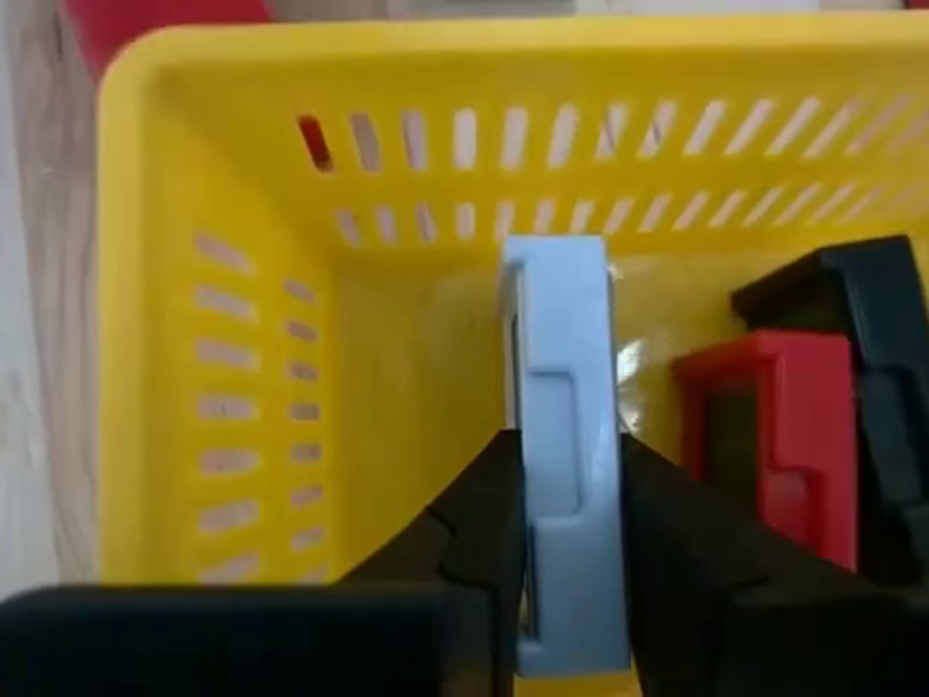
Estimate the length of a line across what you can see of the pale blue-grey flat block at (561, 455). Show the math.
Real span ≈ 1.3 cm
Edges: (521, 457), (618, 454)
Apparent span = √((618 - 521)² + (457 - 454)²) = 97 px
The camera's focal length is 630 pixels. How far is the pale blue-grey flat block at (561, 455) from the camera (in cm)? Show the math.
Distance = focal length × real span / apparent span = 630 × 1.3 / 97 = 8.4 cm
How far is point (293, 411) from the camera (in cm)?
10.4
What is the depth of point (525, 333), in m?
0.09
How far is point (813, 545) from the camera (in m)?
0.09
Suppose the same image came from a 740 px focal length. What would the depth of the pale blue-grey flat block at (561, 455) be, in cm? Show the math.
Distance = focal length × real span / apparent span = 740 × 1.3 / 97 = 9.9 cm
